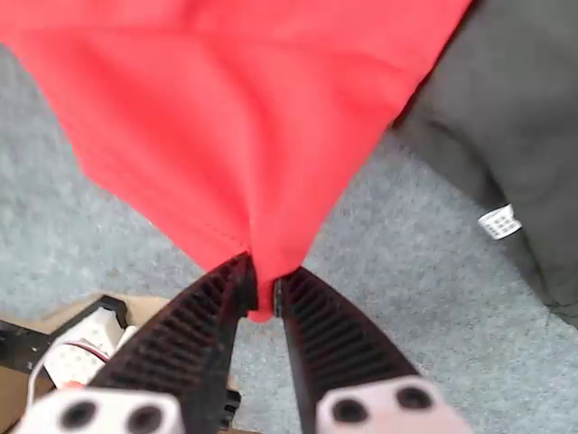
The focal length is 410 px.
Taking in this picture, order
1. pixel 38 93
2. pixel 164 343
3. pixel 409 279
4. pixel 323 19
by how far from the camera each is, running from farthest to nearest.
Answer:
pixel 409 279 → pixel 38 93 → pixel 323 19 → pixel 164 343

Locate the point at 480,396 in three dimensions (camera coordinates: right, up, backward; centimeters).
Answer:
(13.0, -12.2, -27.3)

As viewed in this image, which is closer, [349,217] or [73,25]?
[73,25]

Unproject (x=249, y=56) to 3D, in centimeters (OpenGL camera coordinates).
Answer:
(-1.3, 5.9, -15.5)

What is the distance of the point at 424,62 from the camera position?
147 mm

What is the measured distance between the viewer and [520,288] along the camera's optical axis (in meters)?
0.232

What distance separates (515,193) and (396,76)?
69 millimetres

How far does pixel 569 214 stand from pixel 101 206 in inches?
8.70

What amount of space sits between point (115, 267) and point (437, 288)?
18.5 centimetres

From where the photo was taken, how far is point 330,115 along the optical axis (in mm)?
146

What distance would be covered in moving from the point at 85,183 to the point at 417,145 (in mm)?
166

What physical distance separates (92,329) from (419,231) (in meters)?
0.192

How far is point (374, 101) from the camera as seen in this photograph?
147 mm

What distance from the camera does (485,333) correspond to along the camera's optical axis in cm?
24.8

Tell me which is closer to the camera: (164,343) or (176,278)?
(164,343)

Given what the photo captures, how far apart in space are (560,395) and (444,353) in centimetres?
8.9

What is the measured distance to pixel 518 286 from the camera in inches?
9.09

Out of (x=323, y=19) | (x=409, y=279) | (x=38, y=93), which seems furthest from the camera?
(x=409, y=279)

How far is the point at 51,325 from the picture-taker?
10.10 inches

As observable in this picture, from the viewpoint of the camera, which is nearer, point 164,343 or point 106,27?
point 164,343

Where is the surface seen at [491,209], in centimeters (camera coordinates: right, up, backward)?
(9.0, 0.1, -17.8)

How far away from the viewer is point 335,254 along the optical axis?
0.746 ft

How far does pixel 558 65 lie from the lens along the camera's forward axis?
0.149m
